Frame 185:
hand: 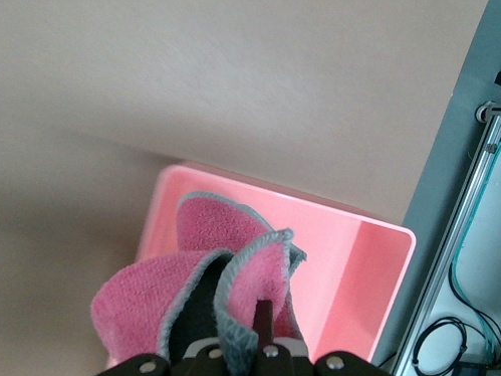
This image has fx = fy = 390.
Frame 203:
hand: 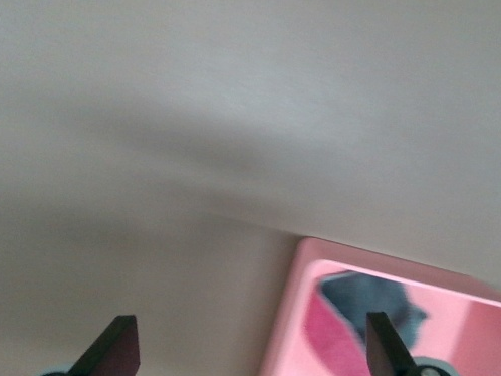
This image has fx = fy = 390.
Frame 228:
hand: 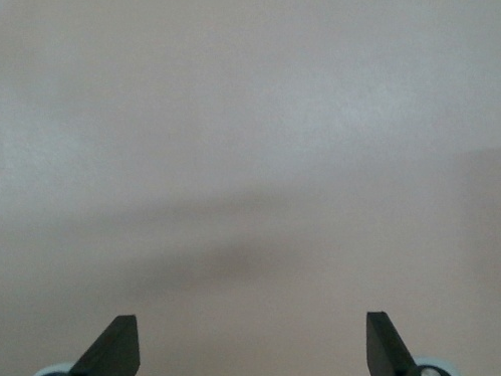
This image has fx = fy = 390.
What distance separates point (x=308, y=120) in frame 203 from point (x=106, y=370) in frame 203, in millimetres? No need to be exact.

About 338 mm.

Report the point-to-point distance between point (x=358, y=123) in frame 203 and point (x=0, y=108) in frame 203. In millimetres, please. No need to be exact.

About 377 mm.

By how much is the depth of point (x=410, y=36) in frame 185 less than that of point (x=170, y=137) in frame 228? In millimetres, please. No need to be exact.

147 mm.

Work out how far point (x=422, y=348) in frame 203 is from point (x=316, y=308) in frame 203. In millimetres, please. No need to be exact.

About 162 mm.

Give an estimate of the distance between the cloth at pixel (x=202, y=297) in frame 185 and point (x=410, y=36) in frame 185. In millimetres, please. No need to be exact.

About 387 mm.

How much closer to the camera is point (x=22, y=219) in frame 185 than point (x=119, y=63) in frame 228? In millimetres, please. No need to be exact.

150 mm.

